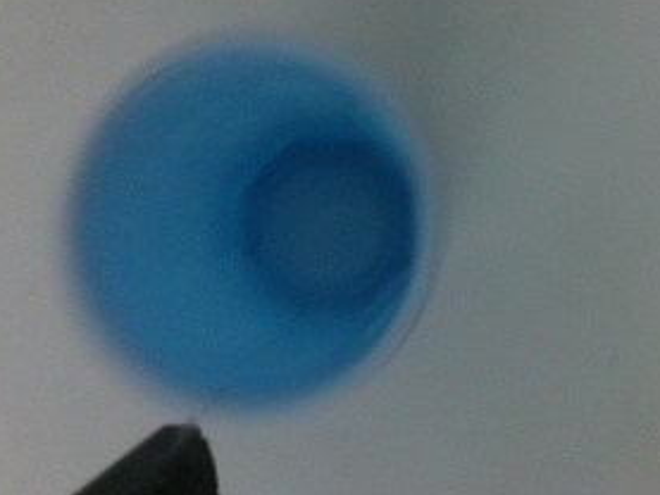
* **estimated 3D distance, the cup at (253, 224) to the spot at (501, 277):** 0.063 m
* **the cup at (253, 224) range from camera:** 0.271 m
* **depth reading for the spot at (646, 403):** 0.256 m
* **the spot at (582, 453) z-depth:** 0.259 m
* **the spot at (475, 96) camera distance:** 0.263 m
